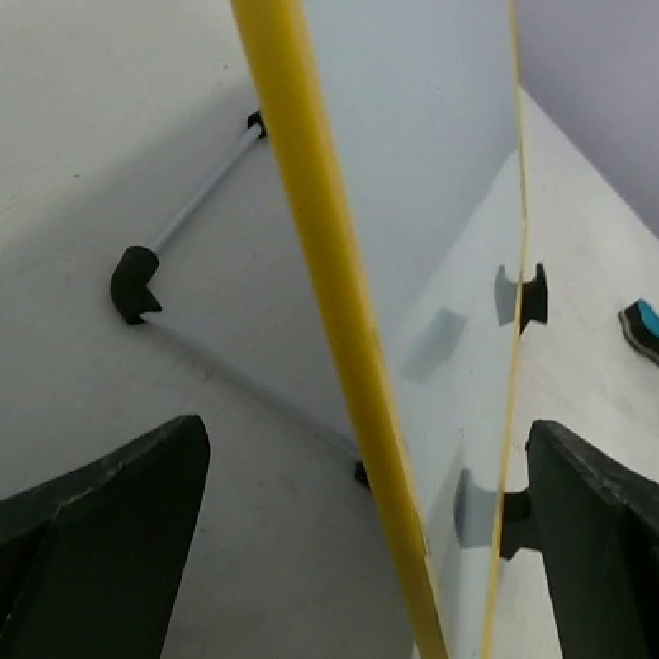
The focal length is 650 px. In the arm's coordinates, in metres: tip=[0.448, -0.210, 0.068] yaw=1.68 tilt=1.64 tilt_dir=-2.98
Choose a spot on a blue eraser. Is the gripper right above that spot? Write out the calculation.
Blue eraser: at (651, 336)
Where the gripper would land: (364, 432)
Gap right in the picture ≈ 0.278 m
Gap up in the picture ≈ 0.247 m
Picture right, in the arm's axes = (cos(yaw), sin(yaw)) = (cos(1.68), sin(1.68)) = (-0.109, 0.994)
Picture up, in the arm's axes = (-sin(yaw), cos(yaw)) = (-0.994, -0.109)
Move = gap right · picture right + gap up · picture up = 0.278 · (-0.109, 0.994) + 0.247 · (-0.994, -0.109) = (-0.276, 0.249) m
Target = tip + move = (0.448, -0.210) + (-0.276, 0.249) = (0.172, 0.039) m
Length of the move = √((-0.276)² + 0.249²) = 0.372 m
Lined up (within 0.02 m)? 0.372 ≥ 0.02, so no
